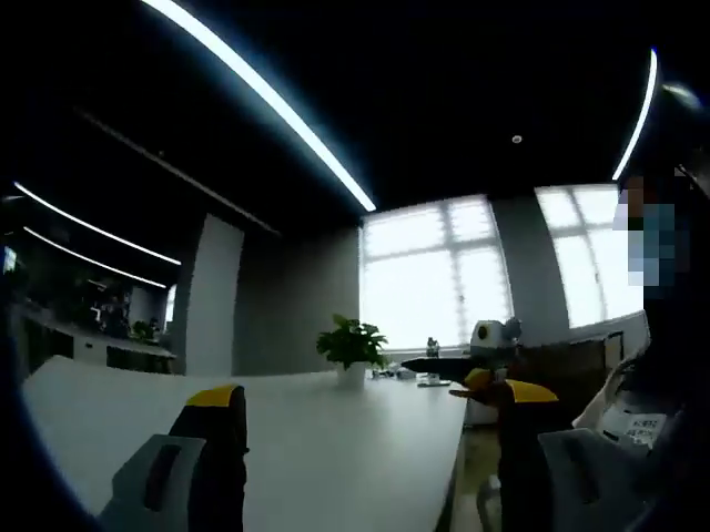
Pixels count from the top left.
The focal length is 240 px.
1. I'd like the distance from the camera to the surface at (191, 315).
Close to 2.16 m.
2. Tell me how much more distant the surface at (391, 213) is than the surface at (500, 218).
About 0.70 m further away.
3. The surface at (191, 315) is how far from the surface at (212, 387)?
Roughly 2.07 m in a straight line.
4. How much farther off is the surface at (196, 311) than the surface at (212, 387)?
My estimate is 1.56 m.
5. Measured from the camera, is the surface at (556, 340) farther than the surface at (393, 405)?
yes
